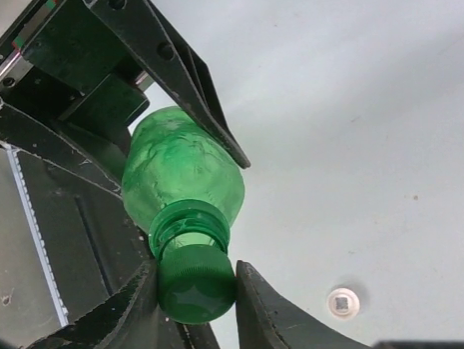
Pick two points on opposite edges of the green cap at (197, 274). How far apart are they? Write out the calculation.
Actual size ≈ 2.8 cm
Endpoints: (197, 245), (197, 323)
Size in the image = 323 - 245 = 78 px
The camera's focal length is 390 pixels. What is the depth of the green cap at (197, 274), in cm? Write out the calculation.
Depth = focal length · actual size / size in the image = 390 · 2.8 / 78 = 14.0 cm
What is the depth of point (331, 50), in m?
0.44
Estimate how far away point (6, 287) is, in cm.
47.3
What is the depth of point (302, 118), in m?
0.44
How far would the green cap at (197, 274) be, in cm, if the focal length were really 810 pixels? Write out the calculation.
Depth = focal length · actual size / size in the image = 810 · 2.8 / 78 = 29.1 cm
